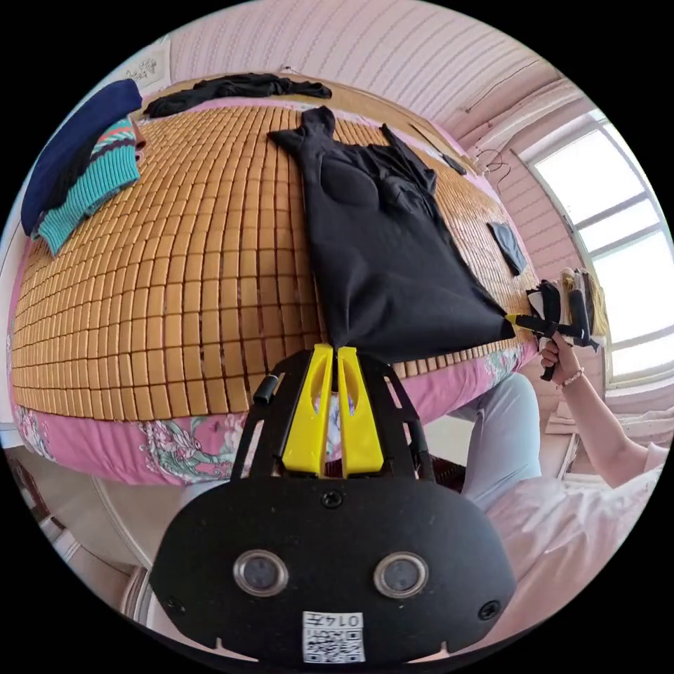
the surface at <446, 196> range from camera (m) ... 0.520
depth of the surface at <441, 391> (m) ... 0.344
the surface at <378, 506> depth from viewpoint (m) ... 0.043
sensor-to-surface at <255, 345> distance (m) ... 0.236
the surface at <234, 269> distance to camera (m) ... 0.239
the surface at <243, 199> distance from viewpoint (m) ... 0.262
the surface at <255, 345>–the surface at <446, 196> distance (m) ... 0.759
